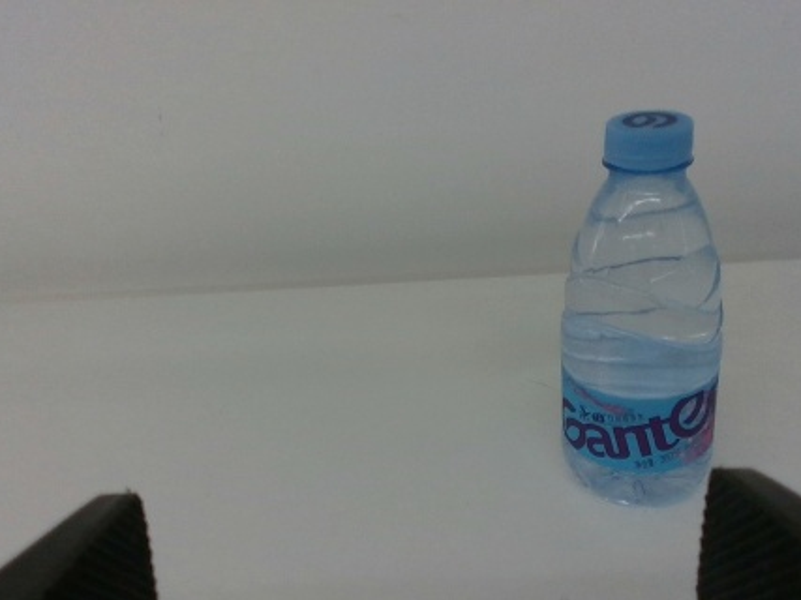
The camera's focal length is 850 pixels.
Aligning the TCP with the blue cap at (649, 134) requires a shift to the right.
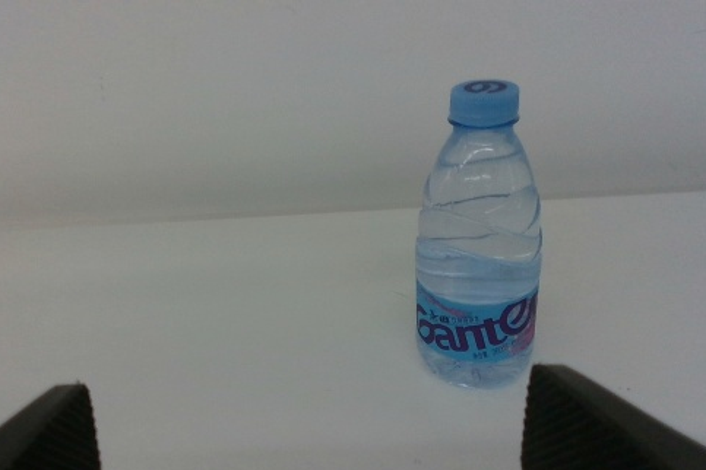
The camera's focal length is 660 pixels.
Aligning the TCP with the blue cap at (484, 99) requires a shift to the right.
